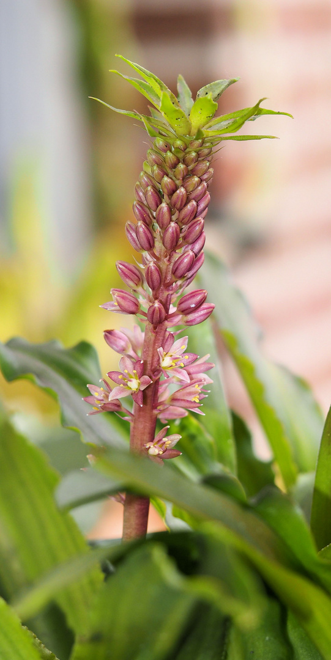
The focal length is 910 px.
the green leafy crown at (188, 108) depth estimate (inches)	16.1
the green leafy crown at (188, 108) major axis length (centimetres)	8.8
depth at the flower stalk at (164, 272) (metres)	0.418
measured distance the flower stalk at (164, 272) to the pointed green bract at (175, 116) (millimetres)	72
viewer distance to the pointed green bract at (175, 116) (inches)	15.3
